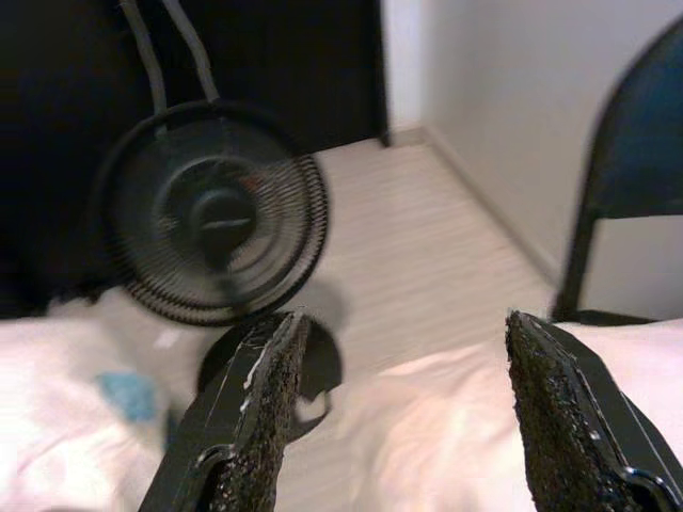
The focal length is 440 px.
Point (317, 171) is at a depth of 66.9cm.
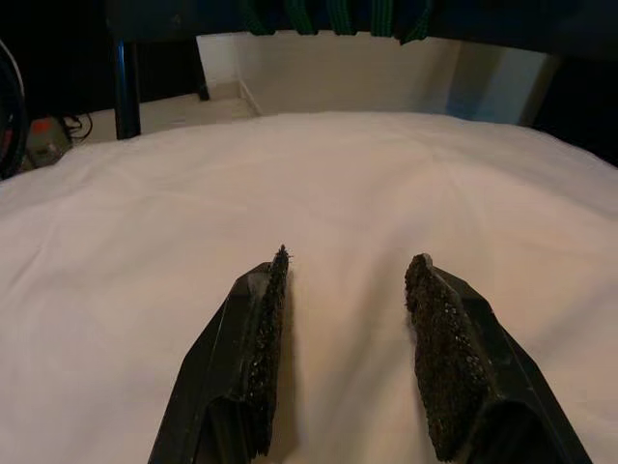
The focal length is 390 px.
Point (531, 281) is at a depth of 11.4cm.
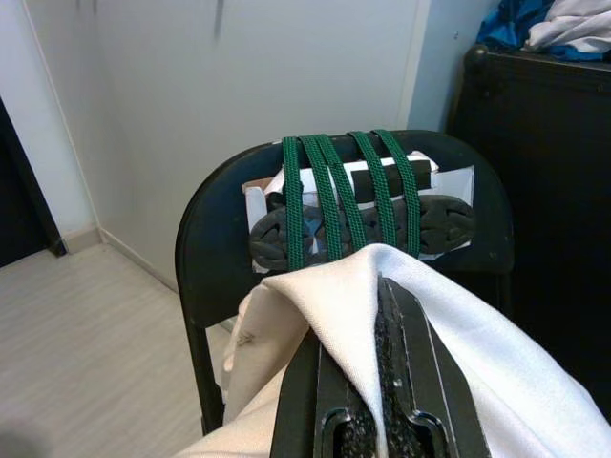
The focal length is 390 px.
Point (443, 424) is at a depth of 6.2cm.
